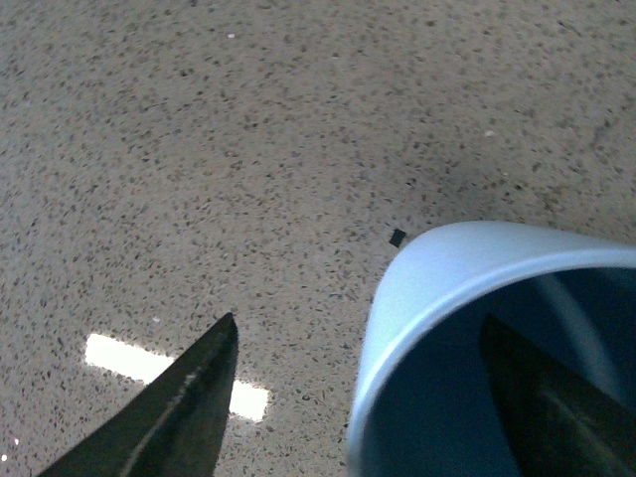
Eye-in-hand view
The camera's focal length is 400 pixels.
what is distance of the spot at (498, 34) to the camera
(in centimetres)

Depth: 15.8 centimetres.

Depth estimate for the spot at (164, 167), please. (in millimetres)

Its depth is about 180 millimetres.

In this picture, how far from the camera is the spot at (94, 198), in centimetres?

Estimated at 18.7 centimetres.

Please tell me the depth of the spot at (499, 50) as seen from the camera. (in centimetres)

Roughly 15.8 centimetres.

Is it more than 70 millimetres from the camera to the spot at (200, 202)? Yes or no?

yes

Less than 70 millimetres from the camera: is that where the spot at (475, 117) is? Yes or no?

no

